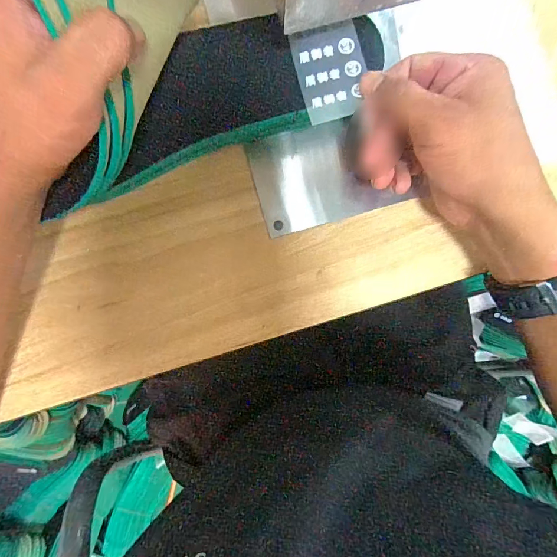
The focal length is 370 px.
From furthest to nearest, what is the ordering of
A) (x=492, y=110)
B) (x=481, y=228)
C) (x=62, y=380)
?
(x=62, y=380) → (x=481, y=228) → (x=492, y=110)

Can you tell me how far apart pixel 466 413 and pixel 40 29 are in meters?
0.50

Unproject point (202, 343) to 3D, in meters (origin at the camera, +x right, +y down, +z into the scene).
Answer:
(-0.054, 0.046, 0.260)

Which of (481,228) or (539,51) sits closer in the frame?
(481,228)

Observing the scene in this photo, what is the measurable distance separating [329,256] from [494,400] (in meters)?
0.35

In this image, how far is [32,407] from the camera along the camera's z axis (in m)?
0.25

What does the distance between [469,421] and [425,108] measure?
376mm

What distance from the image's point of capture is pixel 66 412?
727mm

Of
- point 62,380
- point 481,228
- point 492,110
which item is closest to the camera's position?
point 492,110

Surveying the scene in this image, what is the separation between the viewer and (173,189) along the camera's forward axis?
0.27 m

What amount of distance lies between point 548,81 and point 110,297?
0.36 m

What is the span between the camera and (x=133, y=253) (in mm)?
265

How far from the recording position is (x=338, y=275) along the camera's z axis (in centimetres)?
26.8

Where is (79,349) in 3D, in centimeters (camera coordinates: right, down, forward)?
(-14.0, 5.0, 25.9)

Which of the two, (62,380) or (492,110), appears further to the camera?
(62,380)

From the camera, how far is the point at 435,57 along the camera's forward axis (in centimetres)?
21.4

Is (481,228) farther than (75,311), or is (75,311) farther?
(75,311)

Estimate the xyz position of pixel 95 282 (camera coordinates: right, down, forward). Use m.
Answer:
(-0.131, 0.003, 0.264)

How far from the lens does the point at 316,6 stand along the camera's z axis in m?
0.20

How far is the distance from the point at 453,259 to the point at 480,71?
0.12 metres

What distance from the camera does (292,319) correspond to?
0.26 meters

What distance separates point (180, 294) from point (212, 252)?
0.04 metres

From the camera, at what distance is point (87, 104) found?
0.529 feet
